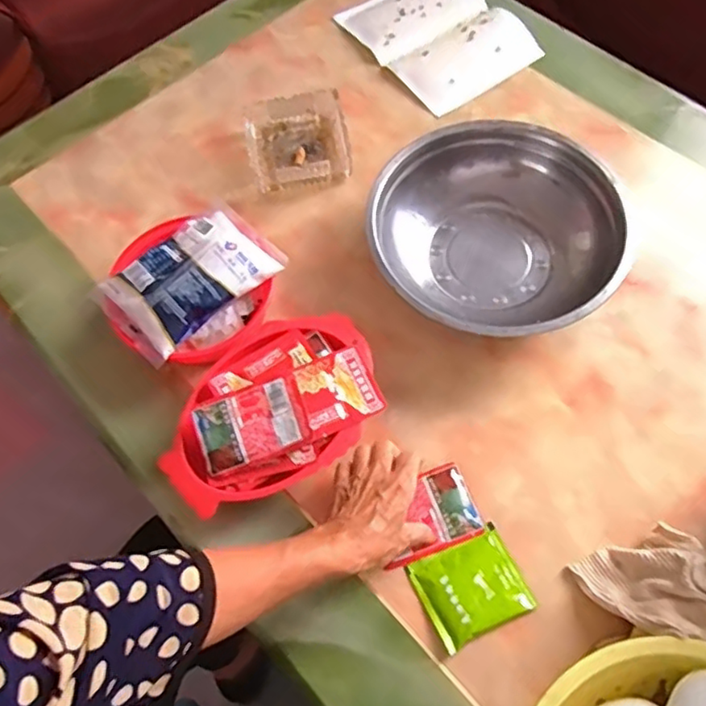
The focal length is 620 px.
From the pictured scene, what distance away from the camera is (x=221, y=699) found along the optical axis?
93.0 cm

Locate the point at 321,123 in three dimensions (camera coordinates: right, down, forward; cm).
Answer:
(-4.0, -29.2, 79.5)

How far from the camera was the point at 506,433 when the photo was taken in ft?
1.99

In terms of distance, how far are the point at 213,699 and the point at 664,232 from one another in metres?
0.89

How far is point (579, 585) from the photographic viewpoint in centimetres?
54.0

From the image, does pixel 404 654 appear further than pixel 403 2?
No

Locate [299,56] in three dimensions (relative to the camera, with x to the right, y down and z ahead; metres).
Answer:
(-0.074, -0.408, 0.859)

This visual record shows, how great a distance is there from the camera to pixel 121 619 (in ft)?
1.11

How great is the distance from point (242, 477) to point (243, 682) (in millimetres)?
515

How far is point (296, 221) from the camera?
0.74 metres

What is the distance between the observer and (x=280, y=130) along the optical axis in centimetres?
78.3

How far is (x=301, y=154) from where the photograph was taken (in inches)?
30.09

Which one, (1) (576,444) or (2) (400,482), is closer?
(2) (400,482)

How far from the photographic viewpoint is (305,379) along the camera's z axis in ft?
1.90

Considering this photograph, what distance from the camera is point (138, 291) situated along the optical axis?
618 millimetres

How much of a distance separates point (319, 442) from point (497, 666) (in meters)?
0.24

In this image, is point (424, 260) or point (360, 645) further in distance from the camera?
point (424, 260)

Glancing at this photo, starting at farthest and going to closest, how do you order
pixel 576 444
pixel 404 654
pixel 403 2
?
1. pixel 403 2
2. pixel 576 444
3. pixel 404 654

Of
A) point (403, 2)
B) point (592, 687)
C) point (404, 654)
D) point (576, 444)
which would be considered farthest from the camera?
point (403, 2)

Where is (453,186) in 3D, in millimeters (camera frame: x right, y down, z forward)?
(112, -185, 695)

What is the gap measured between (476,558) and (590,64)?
25.15 inches

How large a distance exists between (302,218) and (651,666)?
55.4 centimetres

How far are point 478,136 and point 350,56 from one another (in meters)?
0.28
